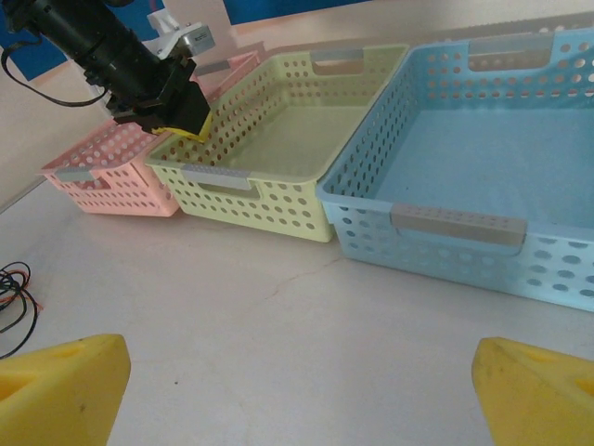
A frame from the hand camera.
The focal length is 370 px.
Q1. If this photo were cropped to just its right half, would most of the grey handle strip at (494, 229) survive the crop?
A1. yes

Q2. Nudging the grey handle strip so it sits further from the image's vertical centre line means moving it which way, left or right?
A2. right

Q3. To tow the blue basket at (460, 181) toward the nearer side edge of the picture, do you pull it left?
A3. no

